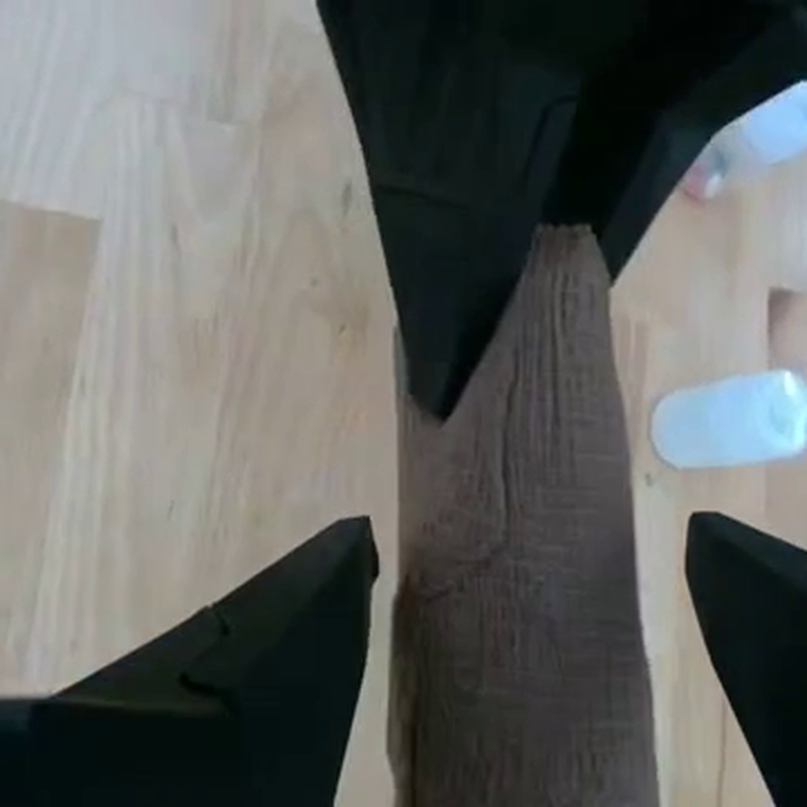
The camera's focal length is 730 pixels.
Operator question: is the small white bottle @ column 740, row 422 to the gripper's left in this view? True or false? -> false
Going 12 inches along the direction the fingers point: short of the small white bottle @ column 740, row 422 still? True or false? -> false
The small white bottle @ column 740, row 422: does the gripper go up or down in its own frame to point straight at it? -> down
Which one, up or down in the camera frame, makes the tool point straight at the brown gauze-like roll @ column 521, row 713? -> down
